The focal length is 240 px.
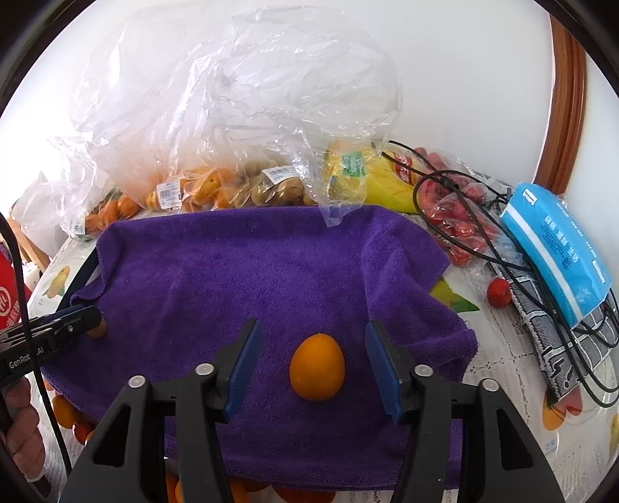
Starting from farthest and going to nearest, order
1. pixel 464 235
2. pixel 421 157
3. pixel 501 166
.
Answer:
1. pixel 501 166
2. pixel 421 157
3. pixel 464 235

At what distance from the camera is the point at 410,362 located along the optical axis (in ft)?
0.264

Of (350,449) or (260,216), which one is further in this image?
(260,216)

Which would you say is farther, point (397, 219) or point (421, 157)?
point (421, 157)

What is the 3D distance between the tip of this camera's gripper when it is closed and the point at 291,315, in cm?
4.7

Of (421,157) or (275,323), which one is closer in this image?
(275,323)

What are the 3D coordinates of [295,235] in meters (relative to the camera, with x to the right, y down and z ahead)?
(-0.017, -0.026, 0.224)

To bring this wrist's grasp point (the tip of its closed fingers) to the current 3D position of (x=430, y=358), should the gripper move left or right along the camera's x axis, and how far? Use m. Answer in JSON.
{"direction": "right", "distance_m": 0.059}

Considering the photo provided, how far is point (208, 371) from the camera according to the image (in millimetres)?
72

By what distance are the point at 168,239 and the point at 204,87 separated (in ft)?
0.538

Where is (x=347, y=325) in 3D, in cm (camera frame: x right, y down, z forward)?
(2.4, 4.4, 16.4)

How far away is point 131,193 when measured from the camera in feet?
0.843

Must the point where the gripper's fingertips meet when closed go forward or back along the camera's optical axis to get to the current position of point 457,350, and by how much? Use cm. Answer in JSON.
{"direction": "back", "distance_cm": 3.0}

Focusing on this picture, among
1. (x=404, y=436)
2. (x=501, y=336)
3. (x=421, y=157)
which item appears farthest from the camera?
(x=421, y=157)

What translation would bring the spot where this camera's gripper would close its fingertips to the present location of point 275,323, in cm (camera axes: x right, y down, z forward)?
(-2.9, 0.7, 4.0)

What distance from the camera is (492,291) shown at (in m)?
0.168

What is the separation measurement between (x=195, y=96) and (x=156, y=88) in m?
0.044

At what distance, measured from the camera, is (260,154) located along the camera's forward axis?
0.257 meters

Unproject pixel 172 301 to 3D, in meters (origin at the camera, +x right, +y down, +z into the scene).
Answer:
(-0.124, 0.034, 0.181)

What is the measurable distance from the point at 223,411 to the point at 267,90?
222 mm

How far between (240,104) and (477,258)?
0.263 metres

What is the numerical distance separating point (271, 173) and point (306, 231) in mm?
96

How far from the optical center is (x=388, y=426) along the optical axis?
11.0 centimetres

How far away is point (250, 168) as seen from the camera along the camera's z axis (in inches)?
10.57

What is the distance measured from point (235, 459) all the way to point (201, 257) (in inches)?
7.32

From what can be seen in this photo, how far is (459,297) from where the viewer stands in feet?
0.580

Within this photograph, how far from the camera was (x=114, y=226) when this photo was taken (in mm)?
219
